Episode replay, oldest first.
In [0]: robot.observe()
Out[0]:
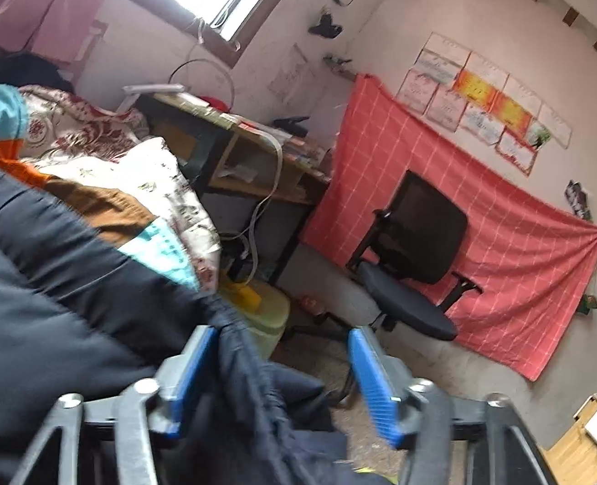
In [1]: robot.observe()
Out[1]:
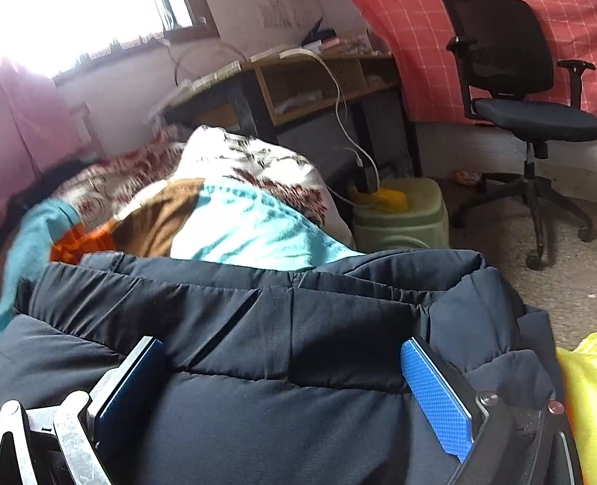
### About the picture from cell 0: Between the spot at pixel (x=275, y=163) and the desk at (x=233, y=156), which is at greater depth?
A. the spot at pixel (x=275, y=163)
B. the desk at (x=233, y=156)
A

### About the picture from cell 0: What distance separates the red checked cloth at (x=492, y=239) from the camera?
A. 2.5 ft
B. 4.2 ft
B

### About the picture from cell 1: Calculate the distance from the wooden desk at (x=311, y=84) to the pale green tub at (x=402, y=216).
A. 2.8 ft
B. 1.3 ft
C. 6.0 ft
B

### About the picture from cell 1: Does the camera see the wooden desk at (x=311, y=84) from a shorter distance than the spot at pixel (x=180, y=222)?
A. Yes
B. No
B

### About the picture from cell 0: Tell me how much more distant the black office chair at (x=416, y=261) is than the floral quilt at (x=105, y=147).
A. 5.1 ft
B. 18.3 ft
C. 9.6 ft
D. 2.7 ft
D

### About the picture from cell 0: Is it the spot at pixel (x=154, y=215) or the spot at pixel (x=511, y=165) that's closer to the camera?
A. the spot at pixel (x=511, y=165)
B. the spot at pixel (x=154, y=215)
B

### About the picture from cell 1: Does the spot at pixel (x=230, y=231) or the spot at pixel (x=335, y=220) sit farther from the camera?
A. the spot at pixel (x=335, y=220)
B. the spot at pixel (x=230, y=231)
A

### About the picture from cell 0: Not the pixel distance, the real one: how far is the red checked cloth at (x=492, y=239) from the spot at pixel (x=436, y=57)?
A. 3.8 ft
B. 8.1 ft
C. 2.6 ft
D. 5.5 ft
A

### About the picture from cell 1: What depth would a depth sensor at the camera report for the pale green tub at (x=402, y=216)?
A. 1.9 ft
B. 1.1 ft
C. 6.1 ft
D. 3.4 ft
A

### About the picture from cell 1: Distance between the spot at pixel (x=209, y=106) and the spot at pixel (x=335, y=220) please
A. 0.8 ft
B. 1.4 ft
B

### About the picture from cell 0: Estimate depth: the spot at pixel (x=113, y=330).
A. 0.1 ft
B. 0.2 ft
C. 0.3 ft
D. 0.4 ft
D

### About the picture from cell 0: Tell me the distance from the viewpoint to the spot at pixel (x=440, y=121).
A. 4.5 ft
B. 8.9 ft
A

